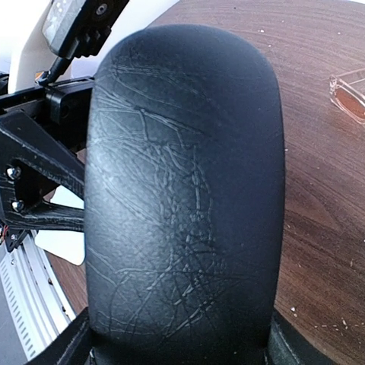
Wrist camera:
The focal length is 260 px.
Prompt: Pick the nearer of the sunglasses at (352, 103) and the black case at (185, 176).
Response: The black case

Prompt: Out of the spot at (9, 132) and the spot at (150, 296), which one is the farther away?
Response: The spot at (9, 132)

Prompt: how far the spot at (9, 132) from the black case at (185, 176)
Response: 8.4 cm

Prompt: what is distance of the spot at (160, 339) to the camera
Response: 6.5 cm

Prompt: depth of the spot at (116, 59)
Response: 6.7 cm

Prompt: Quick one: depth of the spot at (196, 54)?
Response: 6.5 cm

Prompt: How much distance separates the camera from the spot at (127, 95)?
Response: 6.5 cm

